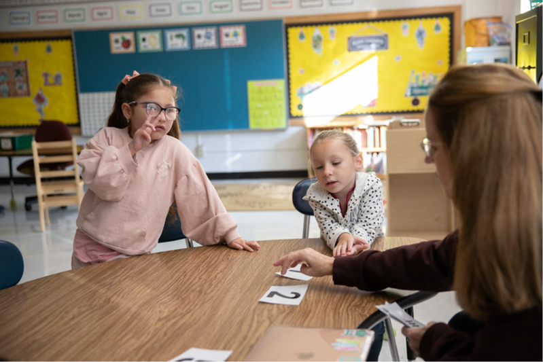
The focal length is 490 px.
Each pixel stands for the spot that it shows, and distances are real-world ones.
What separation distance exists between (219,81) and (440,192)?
383 centimetres

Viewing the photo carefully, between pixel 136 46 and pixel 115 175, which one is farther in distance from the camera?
pixel 136 46

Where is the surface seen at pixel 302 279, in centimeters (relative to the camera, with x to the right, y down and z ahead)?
(8, 24, 122)

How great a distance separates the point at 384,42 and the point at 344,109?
3.09ft

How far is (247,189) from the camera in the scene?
6035 mm

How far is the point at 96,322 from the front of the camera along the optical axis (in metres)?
1.01

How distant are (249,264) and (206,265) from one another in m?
0.12

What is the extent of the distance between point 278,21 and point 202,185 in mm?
4956

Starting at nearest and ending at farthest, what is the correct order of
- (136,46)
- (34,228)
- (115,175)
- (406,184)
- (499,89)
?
(499,89) < (115,175) < (406,184) < (34,228) < (136,46)

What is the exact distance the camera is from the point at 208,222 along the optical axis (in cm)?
159

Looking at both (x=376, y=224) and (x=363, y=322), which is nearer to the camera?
(x=363, y=322)

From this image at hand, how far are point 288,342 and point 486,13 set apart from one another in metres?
5.80

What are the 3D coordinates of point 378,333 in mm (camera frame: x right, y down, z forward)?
(321, 461, 1485)

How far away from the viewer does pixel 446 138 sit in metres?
0.78

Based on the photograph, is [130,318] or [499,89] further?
[130,318]

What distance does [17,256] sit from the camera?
1.37 metres

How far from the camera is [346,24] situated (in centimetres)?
610

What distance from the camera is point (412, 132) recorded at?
2902 millimetres

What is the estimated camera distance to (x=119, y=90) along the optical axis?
5.77 ft

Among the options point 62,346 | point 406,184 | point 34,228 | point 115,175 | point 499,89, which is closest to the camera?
point 499,89

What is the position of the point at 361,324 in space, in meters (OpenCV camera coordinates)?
(0.18, 0.28, 0.97)

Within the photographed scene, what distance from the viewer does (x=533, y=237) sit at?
649 millimetres

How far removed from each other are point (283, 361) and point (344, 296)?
0.32 meters
